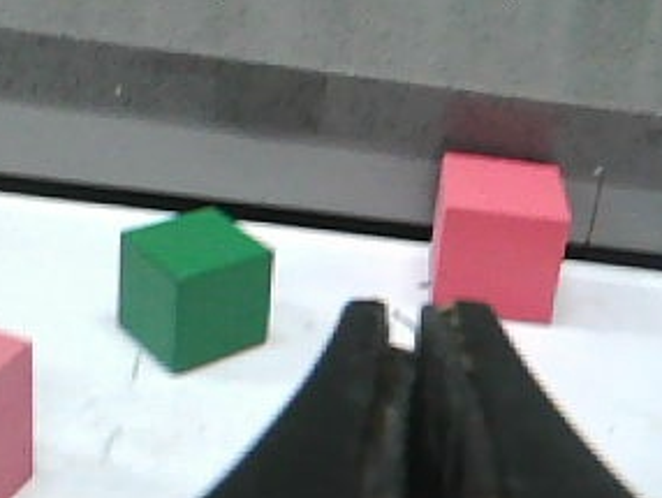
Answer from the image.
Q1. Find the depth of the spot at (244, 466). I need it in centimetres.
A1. 8.8

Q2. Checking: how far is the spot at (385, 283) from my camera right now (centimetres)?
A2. 57.4

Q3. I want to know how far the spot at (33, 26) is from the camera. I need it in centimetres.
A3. 58.4

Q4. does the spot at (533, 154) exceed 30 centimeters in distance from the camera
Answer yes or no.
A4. yes

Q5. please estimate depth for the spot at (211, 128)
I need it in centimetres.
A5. 59.8

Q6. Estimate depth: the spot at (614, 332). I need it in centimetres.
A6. 55.3

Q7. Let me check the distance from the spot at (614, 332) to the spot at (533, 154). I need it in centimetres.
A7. 10.1

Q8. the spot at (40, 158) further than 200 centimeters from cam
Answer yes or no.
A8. no

